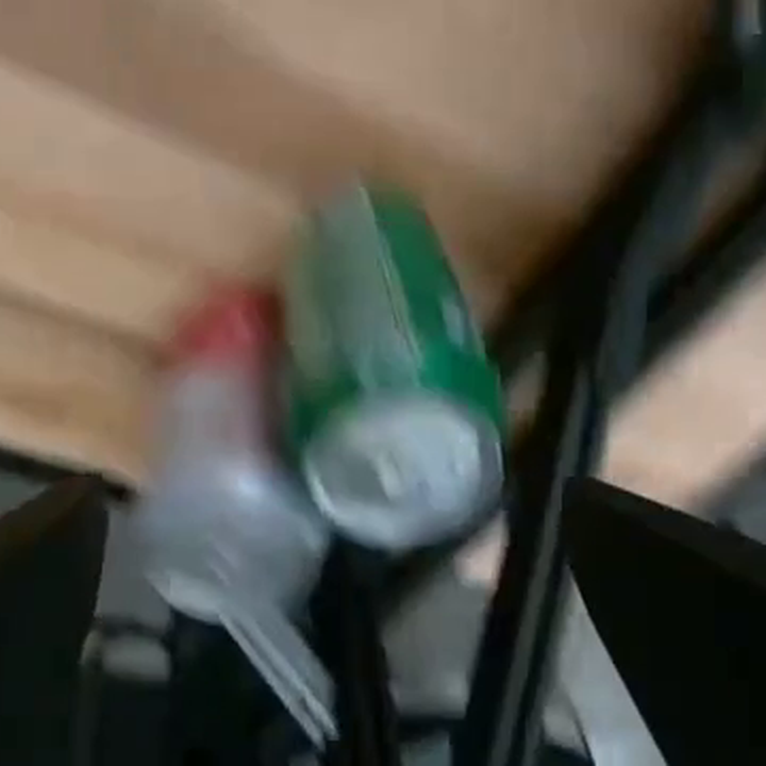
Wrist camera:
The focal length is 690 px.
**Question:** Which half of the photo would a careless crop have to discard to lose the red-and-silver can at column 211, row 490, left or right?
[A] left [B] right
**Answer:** A

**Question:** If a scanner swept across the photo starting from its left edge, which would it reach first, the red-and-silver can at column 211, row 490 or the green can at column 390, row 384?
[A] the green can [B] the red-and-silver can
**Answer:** B

